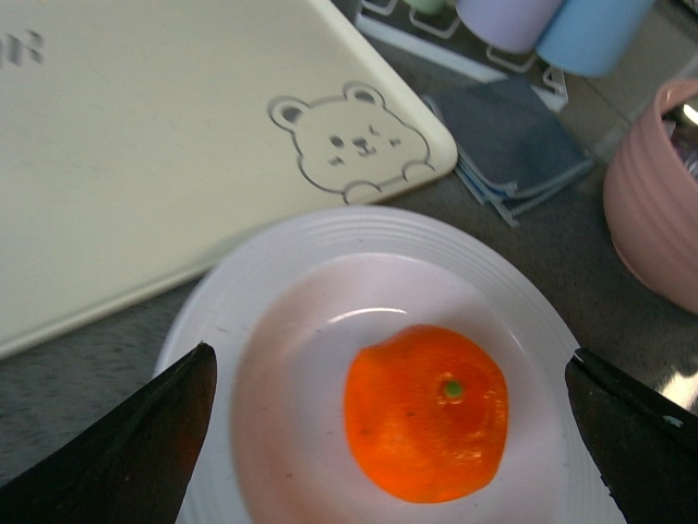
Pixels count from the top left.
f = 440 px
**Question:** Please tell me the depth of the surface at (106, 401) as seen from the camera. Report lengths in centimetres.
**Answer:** 18.4 cm.

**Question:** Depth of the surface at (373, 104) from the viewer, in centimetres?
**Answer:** 34.8 cm.

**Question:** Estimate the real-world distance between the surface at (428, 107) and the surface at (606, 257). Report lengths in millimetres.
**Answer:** 184 mm.

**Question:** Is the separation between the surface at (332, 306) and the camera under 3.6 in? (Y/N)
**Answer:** N.

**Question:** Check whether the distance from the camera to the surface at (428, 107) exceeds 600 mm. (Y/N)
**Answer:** N.

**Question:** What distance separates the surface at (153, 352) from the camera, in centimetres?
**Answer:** 20.1 cm.

